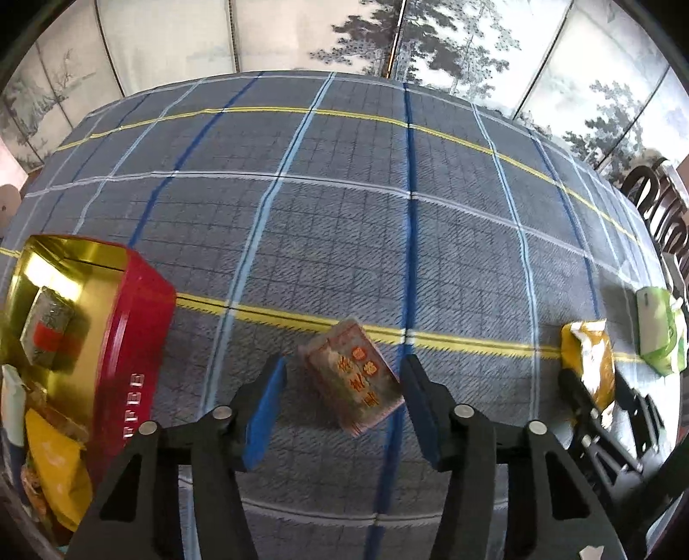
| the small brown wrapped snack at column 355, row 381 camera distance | 0.107 m |
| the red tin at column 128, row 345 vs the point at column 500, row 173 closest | the red tin at column 128, row 345 |
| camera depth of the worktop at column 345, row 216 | 0.173 m |
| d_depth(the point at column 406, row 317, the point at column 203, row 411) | 0.031 m |
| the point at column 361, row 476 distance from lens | 0.114 m |
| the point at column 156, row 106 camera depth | 0.235 m |
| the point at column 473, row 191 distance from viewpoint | 0.198 m |
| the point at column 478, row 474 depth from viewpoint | 0.046 m |
